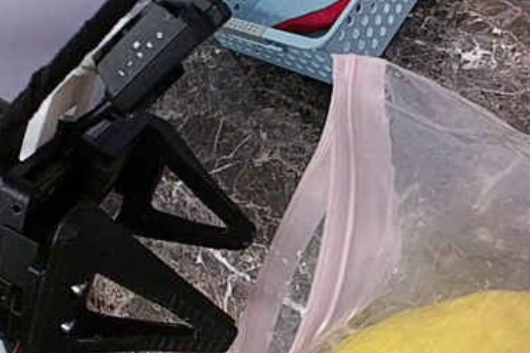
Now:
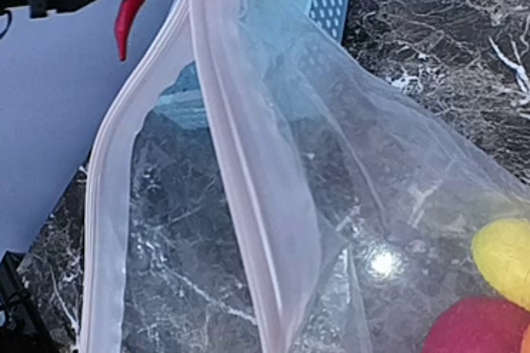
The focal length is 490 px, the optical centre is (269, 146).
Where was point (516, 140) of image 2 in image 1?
out of view
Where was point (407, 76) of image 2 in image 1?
[480, 50]
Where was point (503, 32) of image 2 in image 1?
out of view
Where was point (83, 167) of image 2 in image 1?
hidden
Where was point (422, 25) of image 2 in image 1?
out of view
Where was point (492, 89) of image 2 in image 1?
out of view
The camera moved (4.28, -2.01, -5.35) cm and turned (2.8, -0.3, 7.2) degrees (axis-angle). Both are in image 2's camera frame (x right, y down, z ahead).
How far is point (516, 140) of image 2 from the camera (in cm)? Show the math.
Match in image 1: out of view, so can't triangulate
Estimated depth ≈ 36.1 cm
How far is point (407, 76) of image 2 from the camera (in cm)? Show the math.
Match in image 1: (480, 50)
Lens distortion: too large to triangulate
Estimated depth ≈ 44.8 cm
